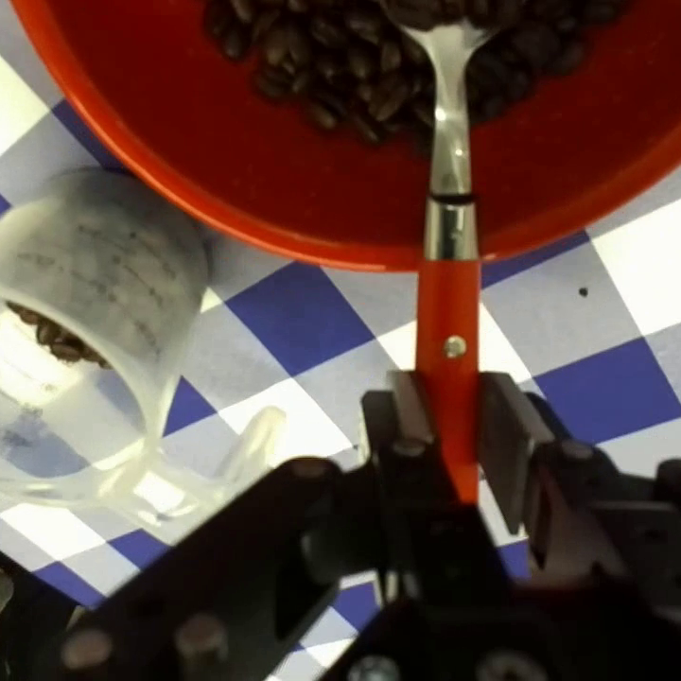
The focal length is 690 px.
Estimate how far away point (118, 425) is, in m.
0.25
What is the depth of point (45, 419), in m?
0.23
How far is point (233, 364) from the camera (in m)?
0.28
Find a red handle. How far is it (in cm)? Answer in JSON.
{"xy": [447, 287], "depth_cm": 15.8}
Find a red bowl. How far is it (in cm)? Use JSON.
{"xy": [308, 195], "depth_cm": 18.4}
